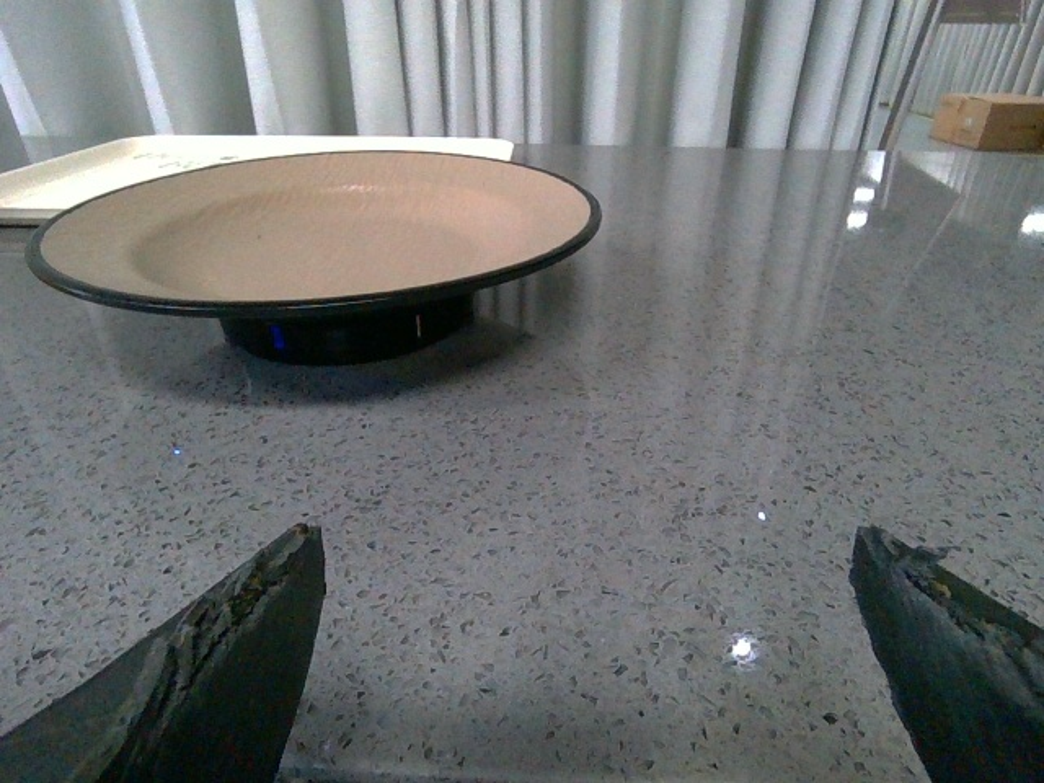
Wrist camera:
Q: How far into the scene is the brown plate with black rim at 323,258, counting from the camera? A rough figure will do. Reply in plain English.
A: Approximately 12 inches.
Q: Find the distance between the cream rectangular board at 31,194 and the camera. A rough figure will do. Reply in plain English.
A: It's roughly 19 inches from the lens.
